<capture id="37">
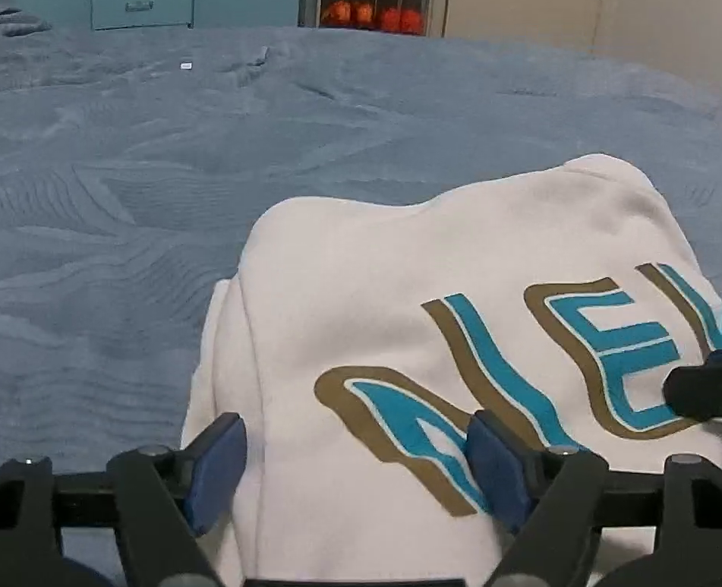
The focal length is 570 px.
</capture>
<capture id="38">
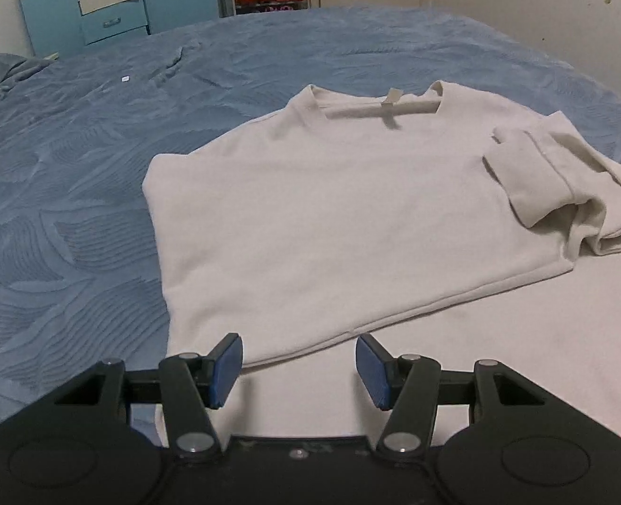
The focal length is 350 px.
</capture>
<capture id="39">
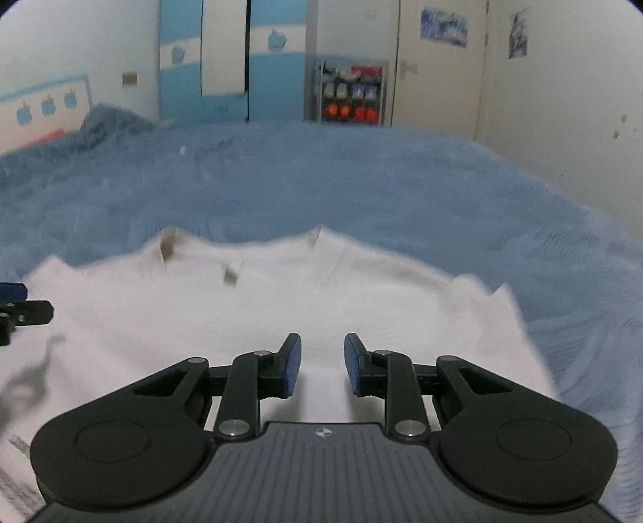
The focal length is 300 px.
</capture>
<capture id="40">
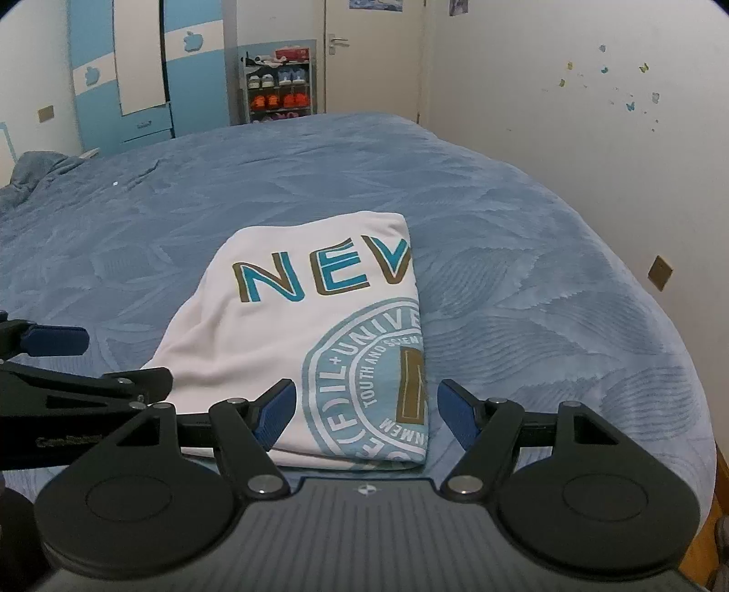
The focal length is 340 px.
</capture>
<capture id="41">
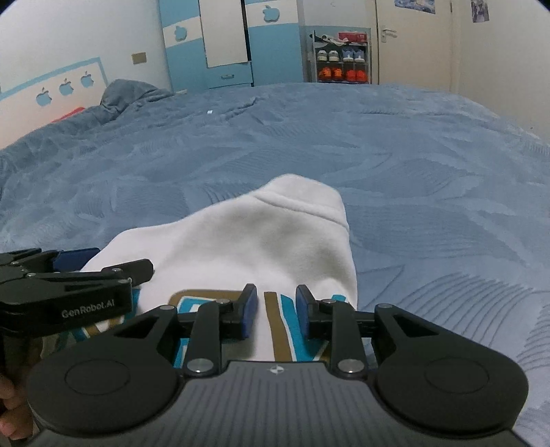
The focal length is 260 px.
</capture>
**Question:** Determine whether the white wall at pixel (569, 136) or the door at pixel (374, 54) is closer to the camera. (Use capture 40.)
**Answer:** The white wall.

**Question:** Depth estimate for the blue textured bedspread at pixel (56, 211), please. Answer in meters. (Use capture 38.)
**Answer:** 0.3 m.

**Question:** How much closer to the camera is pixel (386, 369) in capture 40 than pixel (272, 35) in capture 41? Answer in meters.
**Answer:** 1.6 m.

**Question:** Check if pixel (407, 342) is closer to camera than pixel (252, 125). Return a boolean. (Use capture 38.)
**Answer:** True

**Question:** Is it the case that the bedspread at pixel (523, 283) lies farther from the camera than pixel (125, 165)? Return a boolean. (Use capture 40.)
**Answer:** False

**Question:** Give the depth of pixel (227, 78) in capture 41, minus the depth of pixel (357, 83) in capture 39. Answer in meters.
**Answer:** -0.4 m.

